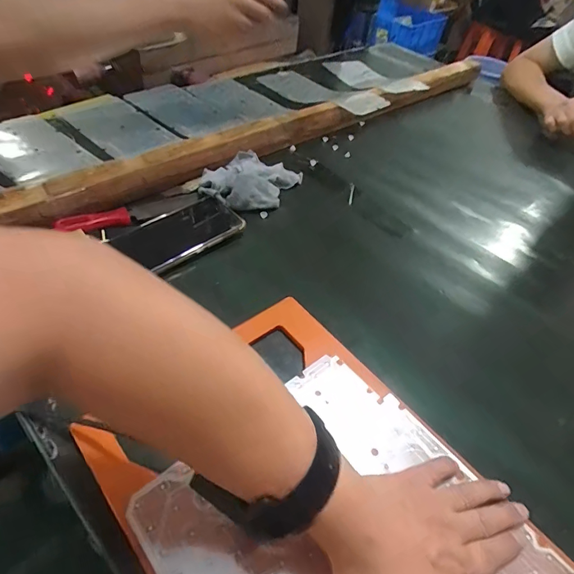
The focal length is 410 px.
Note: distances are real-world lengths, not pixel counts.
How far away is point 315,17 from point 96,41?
2.935 ft

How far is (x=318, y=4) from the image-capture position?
1.158m

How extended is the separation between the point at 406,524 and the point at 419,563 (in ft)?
0.073

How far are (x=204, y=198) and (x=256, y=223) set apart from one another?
3.06 inches

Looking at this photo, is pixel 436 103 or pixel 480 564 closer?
pixel 480 564

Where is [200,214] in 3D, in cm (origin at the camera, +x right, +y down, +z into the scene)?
(-11.3, -9.4, 53.6)

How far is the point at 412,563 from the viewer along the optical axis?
25.4 cm

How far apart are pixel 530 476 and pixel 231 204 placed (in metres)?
0.515

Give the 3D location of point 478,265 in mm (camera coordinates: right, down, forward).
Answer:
(279, -31, 597)

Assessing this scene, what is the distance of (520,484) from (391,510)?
13.65 inches

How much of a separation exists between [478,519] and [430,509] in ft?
0.142

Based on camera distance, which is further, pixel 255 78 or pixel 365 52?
pixel 365 52

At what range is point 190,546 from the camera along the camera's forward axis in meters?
0.286

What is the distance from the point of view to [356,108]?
2.468ft

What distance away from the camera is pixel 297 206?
0.574 m

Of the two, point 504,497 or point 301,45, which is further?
point 301,45

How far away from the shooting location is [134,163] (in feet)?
1.825

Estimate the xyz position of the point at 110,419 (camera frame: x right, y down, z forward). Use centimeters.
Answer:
(-8.8, 6.6, 20.5)

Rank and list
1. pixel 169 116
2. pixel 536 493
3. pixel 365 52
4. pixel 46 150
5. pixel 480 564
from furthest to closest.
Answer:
pixel 365 52 → pixel 169 116 → pixel 46 150 → pixel 536 493 → pixel 480 564

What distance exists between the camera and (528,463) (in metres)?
0.516

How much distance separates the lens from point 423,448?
351 mm

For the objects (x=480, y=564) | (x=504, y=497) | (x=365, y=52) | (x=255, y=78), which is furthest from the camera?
(x=365, y=52)

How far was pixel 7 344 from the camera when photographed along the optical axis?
171 millimetres
